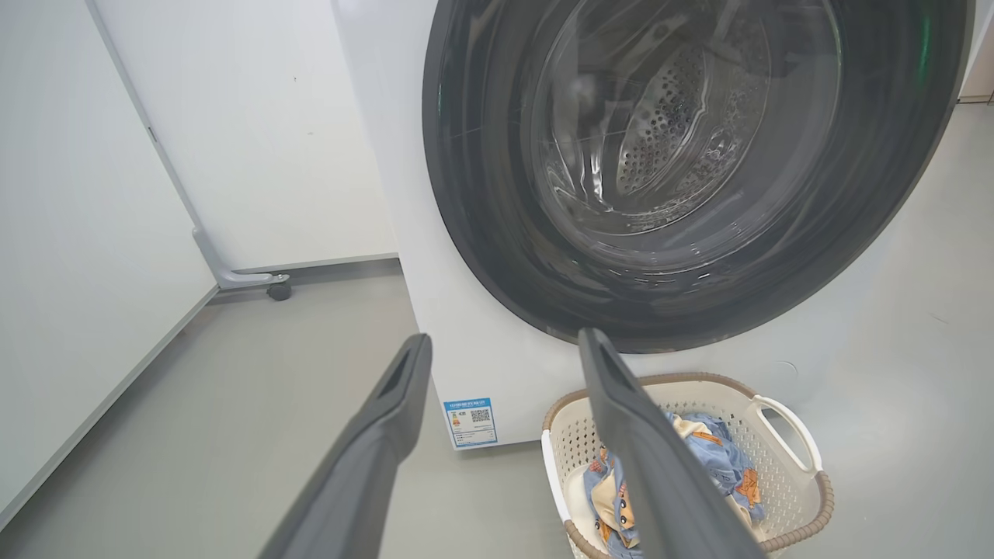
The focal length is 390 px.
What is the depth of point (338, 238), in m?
1.027
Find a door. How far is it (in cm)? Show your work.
Pixel: (481, 234)
Edge pixels: (430, 177), (920, 177)
Apparent size = 920 − 430 = 490 px
Actual size ≈ 46.0 cm
Distance = focal length × actual size ÷ apparent size = 390 × 46.0 ÷ 490 = 36.6 cm
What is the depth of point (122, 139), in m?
0.759
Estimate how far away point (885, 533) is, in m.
0.447
